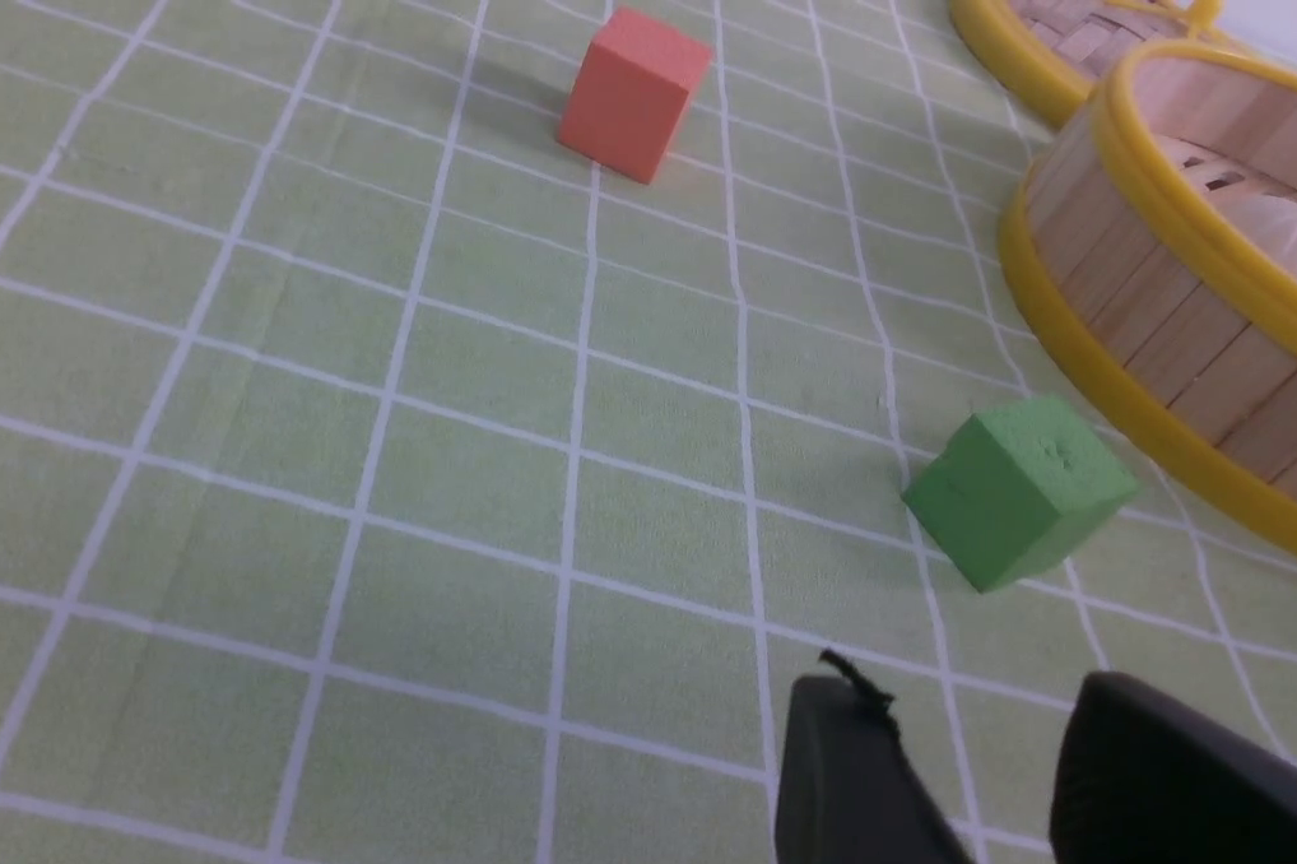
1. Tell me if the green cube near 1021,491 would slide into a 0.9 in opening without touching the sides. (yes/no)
no
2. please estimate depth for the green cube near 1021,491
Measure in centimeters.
28.4 cm
